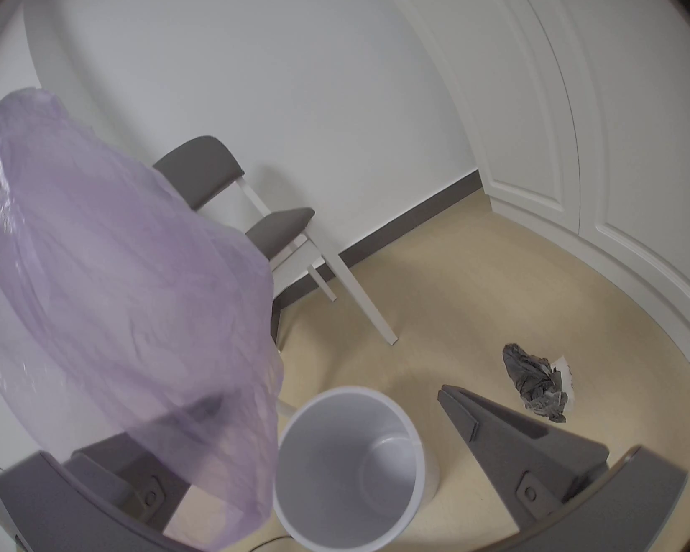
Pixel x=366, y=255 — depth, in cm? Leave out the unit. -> 99.6
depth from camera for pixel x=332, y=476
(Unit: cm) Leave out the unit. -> 31.5
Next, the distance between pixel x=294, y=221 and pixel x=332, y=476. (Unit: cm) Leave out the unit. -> 48.4
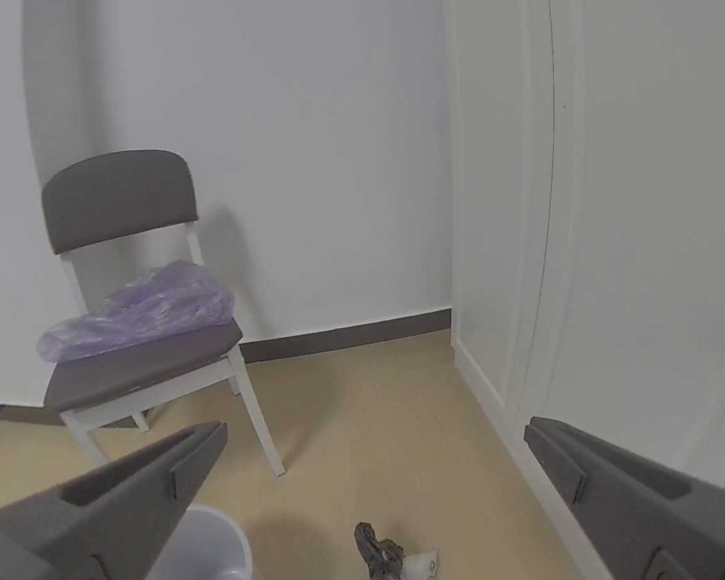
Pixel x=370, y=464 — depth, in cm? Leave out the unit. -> 78.5
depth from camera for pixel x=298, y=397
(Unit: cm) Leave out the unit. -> 102.5
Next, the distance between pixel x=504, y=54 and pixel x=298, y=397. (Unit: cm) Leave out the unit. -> 104.4
